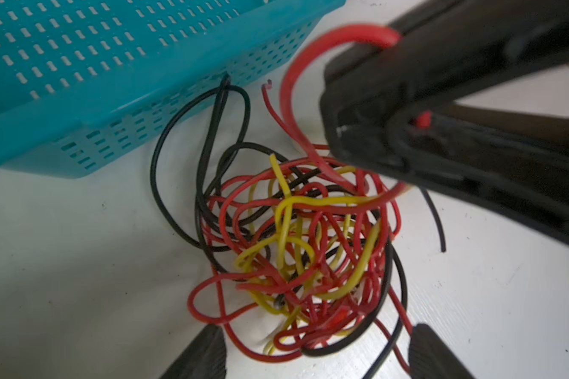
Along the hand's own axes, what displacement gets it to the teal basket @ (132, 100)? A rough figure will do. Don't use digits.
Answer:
Left: seven centimetres, up: six centimetres and forward: four centimetres
